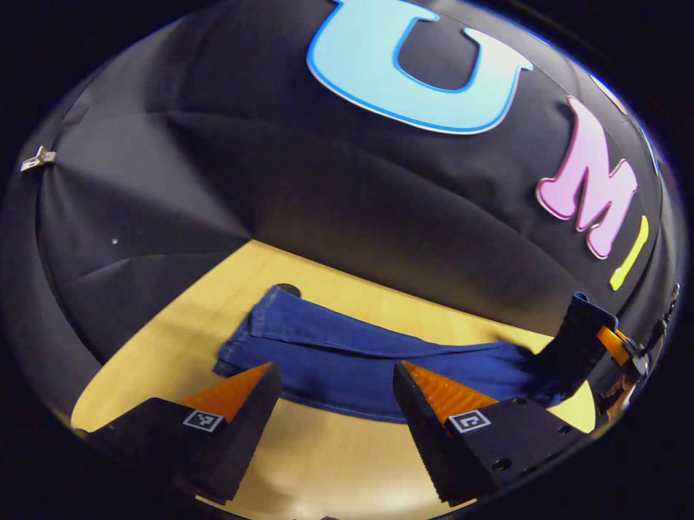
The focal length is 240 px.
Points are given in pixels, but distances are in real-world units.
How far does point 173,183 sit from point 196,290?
0.220 metres

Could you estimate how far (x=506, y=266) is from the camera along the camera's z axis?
360 millimetres

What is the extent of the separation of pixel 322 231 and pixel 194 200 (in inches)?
9.79

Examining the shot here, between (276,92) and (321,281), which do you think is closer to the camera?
(276,92)

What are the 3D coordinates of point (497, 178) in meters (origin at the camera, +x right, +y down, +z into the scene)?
(0.213, -0.132, 0.258)

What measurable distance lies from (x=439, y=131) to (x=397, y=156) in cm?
7.0

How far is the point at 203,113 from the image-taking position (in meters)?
0.231

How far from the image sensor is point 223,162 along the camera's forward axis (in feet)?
0.999

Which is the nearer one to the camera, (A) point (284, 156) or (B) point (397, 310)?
(A) point (284, 156)

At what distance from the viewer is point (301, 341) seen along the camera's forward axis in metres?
0.278

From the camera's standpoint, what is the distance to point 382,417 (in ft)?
0.696

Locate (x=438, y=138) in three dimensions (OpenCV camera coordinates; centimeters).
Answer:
(11.7, -17.5, 23.9)

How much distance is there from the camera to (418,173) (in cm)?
28.0

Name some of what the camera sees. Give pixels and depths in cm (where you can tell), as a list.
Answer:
- light wooden bench [338,462]
- jeans [338,361]: 27.2 cm
- black cloth wall [223,188]: 34.3 cm

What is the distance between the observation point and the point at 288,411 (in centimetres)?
19.3

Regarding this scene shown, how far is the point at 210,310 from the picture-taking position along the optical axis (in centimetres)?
28.9

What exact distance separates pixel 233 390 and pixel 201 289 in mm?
285
